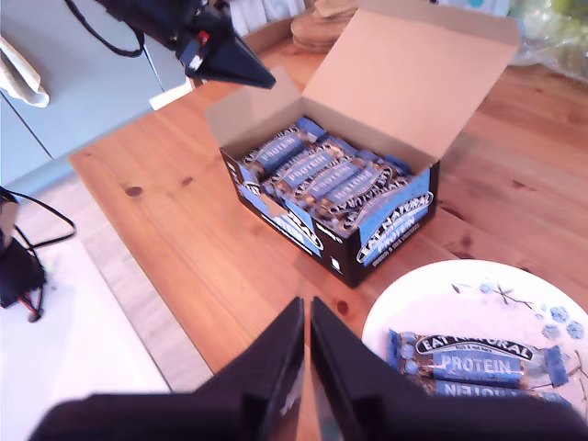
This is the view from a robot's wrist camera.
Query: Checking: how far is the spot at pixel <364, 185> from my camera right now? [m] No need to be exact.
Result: 0.47
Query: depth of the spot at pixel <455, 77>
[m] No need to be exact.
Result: 0.45
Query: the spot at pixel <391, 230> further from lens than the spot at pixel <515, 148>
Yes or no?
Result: no
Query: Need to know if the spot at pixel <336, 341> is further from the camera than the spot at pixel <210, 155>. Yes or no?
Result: no
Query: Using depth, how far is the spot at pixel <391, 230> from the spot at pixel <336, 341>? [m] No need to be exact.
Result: 0.35
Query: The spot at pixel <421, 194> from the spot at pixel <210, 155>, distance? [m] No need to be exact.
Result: 0.37
